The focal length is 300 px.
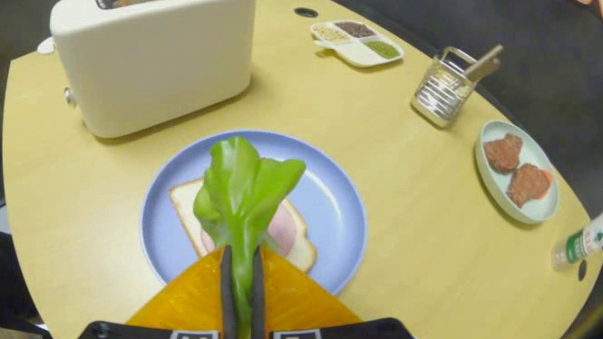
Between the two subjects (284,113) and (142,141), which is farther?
(284,113)

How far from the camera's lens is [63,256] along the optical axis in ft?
0.687

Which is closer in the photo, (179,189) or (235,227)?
(235,227)

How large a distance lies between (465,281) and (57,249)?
448 millimetres

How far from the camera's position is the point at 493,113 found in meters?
0.507

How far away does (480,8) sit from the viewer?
0.513m

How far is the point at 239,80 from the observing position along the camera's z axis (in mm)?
350

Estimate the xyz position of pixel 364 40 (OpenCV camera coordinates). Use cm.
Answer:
(13.3, -28.2, 52.3)

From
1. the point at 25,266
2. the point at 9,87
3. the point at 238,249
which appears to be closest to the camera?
the point at 238,249

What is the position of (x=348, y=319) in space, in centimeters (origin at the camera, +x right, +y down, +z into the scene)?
(1.9, 6.0, 9.1)

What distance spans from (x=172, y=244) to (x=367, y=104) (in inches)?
13.48

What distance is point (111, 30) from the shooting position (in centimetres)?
18.2

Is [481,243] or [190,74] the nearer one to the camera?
[190,74]

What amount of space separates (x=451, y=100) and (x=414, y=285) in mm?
292

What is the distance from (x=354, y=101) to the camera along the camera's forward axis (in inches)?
16.90

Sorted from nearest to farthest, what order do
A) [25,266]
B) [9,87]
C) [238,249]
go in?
1. [238,249]
2. [25,266]
3. [9,87]

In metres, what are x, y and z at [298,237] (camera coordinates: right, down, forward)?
(-0.001, 0.071, 0.263)

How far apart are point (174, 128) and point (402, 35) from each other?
0.692m

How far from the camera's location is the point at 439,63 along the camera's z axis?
0.371 metres

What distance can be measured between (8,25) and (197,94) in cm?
60.1

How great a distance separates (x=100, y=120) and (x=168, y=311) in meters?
0.268

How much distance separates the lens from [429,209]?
0.344 meters

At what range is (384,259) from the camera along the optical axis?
29.5cm
